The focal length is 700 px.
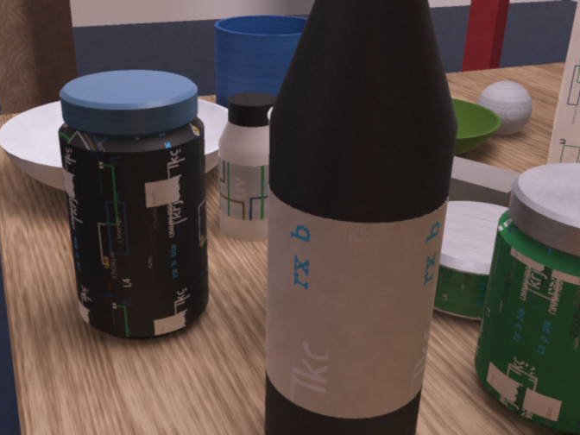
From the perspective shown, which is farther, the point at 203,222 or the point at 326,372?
the point at 203,222

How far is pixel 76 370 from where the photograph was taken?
0.323 metres

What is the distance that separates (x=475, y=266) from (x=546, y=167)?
6.9cm

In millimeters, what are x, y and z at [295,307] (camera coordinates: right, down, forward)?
(2, 30, 232)

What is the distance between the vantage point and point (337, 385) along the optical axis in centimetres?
23.7

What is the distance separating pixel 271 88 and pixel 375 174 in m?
0.365

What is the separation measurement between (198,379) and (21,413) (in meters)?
0.077

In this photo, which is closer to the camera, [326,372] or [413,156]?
[413,156]

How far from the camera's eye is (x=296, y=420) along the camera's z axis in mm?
251

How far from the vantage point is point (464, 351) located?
346 millimetres

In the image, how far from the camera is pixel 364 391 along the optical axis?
23.8 centimetres

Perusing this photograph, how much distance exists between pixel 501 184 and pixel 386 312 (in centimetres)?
24.6

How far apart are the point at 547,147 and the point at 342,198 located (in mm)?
466

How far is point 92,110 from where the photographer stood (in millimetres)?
293

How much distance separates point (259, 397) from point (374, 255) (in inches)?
4.87

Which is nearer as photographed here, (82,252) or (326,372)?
(326,372)

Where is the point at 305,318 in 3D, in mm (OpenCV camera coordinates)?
(5, 33, 231)

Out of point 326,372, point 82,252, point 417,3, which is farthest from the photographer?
point 82,252

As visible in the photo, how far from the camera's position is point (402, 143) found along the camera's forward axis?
0.201 m

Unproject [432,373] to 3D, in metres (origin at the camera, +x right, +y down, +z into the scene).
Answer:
(0.067, 0.073, 0.330)

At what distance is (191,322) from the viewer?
351 millimetres

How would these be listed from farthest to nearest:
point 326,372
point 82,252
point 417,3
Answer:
point 82,252 → point 326,372 → point 417,3

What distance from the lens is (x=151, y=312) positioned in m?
0.333
